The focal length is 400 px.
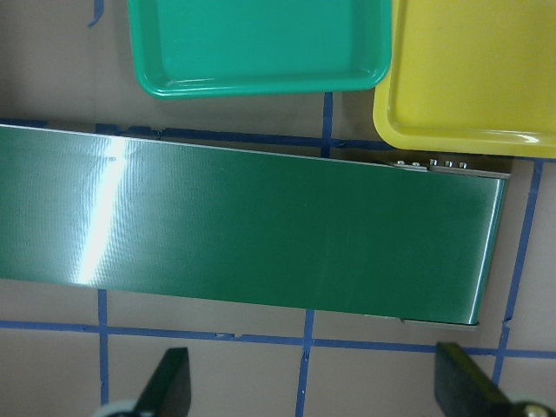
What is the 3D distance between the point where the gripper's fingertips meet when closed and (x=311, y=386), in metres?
0.38

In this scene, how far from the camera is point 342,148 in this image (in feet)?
1.44

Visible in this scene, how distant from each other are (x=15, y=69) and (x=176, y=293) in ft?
0.96

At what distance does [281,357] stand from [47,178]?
322 millimetres

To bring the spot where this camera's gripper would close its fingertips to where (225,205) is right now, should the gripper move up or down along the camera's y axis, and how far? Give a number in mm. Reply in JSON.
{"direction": "up", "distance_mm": 61}

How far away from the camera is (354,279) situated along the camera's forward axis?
0.40 metres

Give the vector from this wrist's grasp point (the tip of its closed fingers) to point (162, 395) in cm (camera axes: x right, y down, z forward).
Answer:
(-4.5, -0.5, -4.7)

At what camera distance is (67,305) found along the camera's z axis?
0.48 metres

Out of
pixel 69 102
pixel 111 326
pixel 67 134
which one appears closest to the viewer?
pixel 67 134

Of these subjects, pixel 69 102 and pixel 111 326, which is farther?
pixel 111 326

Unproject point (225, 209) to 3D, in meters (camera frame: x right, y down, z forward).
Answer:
(-0.051, 0.001, 0.381)

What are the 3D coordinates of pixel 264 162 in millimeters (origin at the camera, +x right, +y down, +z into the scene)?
(-14, -42, 371)

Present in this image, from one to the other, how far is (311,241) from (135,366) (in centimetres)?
28.3

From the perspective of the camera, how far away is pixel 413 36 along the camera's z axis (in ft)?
1.36

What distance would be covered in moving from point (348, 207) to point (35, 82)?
0.35m

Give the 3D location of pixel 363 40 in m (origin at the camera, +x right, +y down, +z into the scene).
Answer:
(0.084, -0.170, 0.407)

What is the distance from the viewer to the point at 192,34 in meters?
0.41

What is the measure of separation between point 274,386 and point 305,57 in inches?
15.15

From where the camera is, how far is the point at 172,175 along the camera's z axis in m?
0.37

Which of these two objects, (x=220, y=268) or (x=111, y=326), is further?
(x=111, y=326)

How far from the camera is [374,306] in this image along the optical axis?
1.314ft

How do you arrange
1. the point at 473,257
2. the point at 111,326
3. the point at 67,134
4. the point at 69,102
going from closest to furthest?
the point at 67,134, the point at 473,257, the point at 69,102, the point at 111,326

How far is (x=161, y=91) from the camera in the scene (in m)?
0.40

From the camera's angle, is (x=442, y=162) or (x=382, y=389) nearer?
(x=442, y=162)

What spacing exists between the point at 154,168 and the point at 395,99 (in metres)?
0.26

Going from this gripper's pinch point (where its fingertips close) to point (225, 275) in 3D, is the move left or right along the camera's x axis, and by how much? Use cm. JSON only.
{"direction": "left", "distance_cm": 6.5}

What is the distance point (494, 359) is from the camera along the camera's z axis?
491 millimetres
